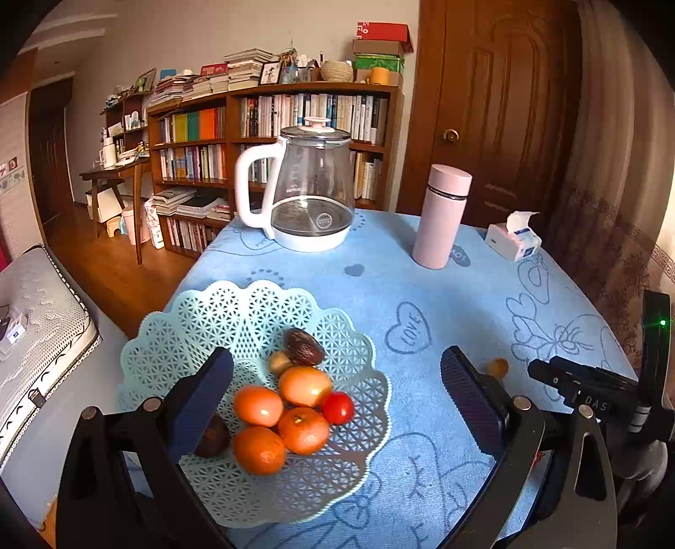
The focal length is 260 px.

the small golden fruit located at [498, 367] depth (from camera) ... 231 millimeters
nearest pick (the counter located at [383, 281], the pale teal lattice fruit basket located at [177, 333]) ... the pale teal lattice fruit basket
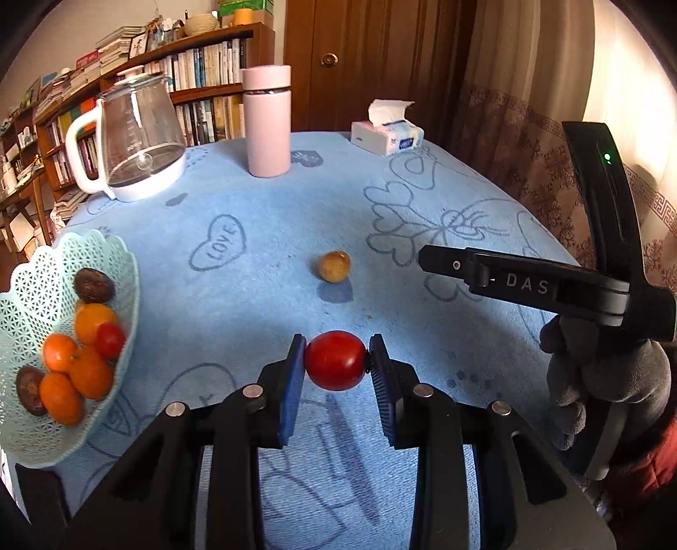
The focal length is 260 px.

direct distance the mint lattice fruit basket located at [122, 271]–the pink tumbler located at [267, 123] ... 248 millimeters
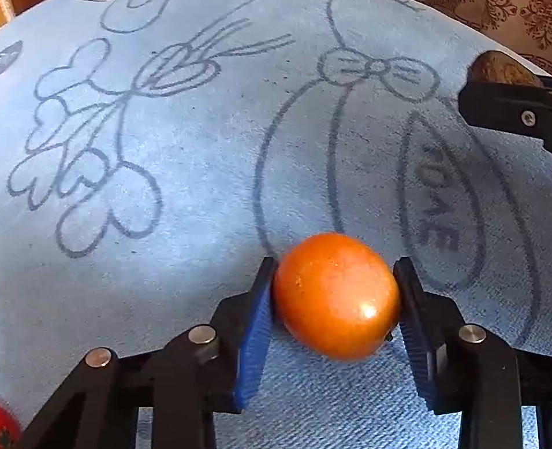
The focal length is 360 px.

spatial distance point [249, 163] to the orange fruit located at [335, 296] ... 90 millimeters
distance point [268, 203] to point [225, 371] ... 90 millimeters
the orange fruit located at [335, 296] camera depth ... 96 millimeters
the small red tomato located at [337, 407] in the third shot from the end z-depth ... 178 millimeters
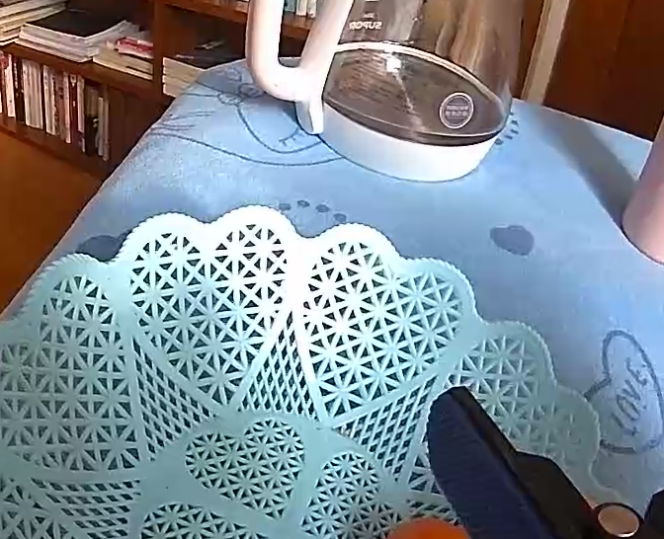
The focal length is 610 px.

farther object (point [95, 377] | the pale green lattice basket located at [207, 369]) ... the pale green lattice basket located at [207, 369]
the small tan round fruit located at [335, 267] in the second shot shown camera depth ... 208 millimeters
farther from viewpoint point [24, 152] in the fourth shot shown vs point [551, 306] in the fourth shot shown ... point [24, 152] in the fourth shot shown
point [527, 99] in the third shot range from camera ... 88 millimeters
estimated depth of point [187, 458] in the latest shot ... 208 millimeters
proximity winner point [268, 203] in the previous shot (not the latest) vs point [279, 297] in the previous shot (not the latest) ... point [279, 297] in the previous shot (not the latest)
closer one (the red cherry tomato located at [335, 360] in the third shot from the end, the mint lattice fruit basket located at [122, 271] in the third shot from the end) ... the red cherry tomato
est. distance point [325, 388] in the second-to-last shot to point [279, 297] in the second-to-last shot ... 36 millimeters
